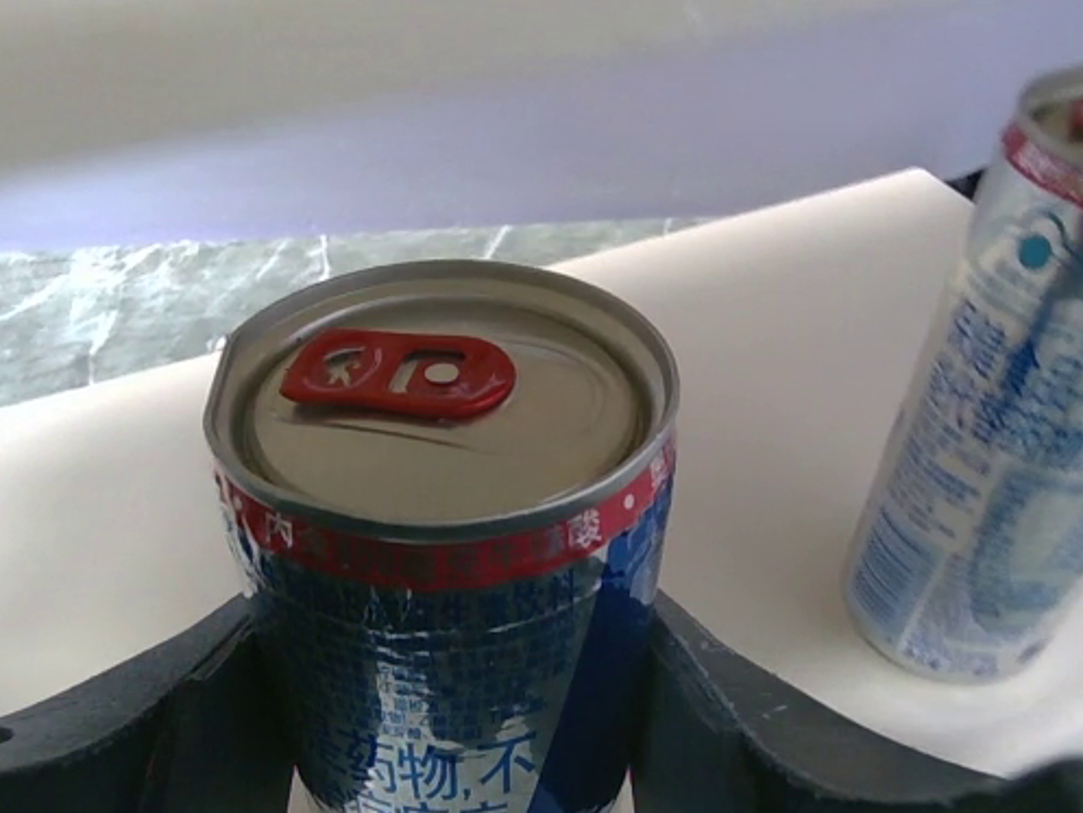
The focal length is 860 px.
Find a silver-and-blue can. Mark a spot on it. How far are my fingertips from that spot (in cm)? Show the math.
Where the fingertips would meet: pixel (470, 591), depth ≈ 14.9 cm
Silver-and-blue can: pixel (443, 434), depth ≈ 8.7 cm
Ahead = object depth - fingertip depth = 8.7 - 14.9 = -6.2 cm
Right of the fingertips ≈ 0.0 cm
Down from the fingertips ≈ -2.3 cm
Straight-line distance = √(ahead² + right² + down²) = √((-6.2)² + 0.0² + (-2.3)²) = 6.6 cm
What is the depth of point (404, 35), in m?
0.368
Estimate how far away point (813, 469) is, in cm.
26.9
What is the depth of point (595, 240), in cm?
41.8
